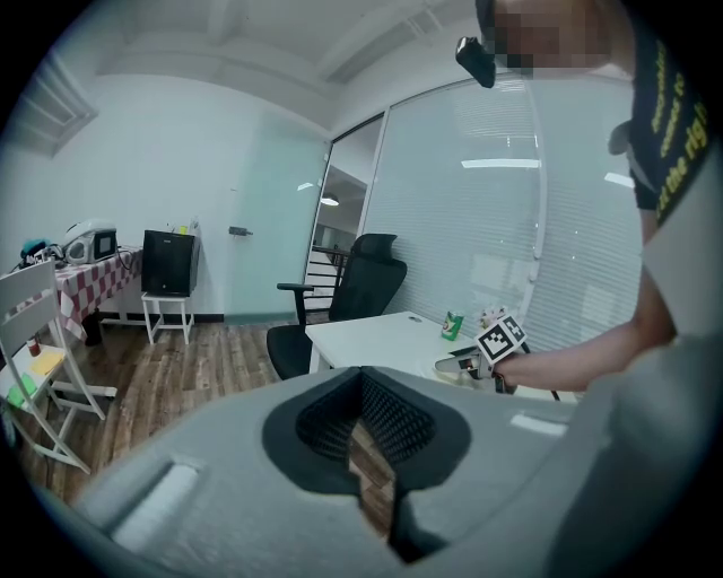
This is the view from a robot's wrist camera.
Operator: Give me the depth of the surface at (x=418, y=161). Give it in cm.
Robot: 95 cm
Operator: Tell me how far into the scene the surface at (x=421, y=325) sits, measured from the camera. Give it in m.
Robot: 0.74 m
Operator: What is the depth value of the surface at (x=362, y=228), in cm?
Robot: 132 cm
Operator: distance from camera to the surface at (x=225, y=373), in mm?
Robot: 1007 mm
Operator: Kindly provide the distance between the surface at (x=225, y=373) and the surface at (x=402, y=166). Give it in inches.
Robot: 79 in
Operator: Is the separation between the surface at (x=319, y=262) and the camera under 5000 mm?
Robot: yes
